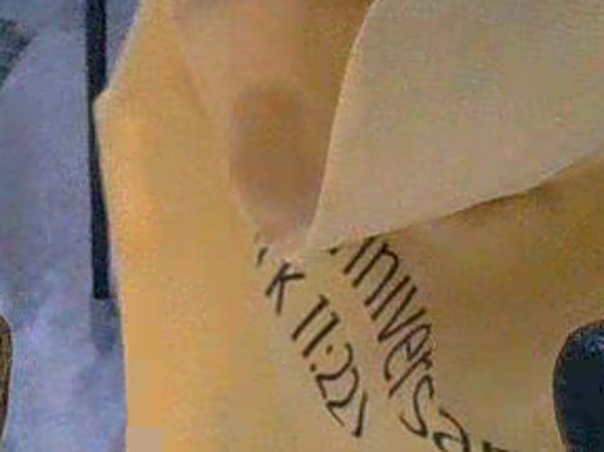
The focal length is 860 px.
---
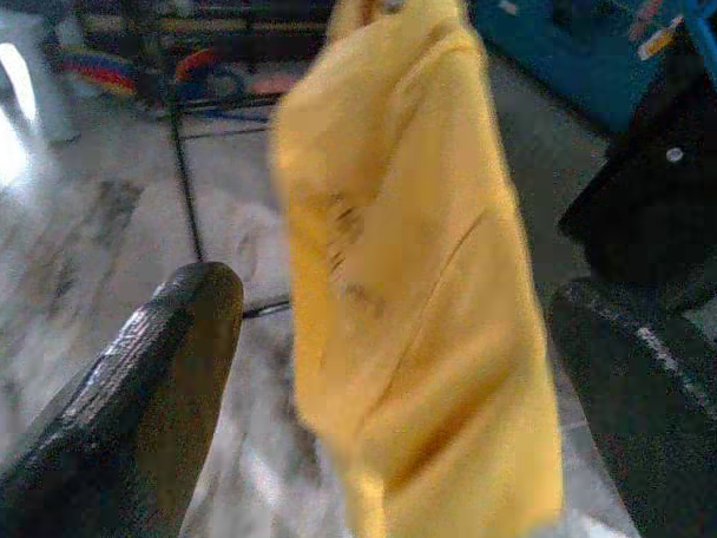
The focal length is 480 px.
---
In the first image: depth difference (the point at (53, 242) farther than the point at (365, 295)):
67 centimetres.
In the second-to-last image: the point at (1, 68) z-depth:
102 centimetres.
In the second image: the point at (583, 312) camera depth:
9 centimetres.
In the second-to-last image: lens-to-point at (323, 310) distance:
23 centimetres.
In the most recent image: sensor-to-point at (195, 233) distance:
85 centimetres.
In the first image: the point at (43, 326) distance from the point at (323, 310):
65 centimetres.
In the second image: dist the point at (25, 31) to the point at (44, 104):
16 centimetres.
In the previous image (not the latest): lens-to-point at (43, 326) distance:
83 centimetres.
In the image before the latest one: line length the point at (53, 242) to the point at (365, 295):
72 centimetres.
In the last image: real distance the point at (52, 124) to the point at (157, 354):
133 centimetres.
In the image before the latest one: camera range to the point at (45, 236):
89 centimetres.
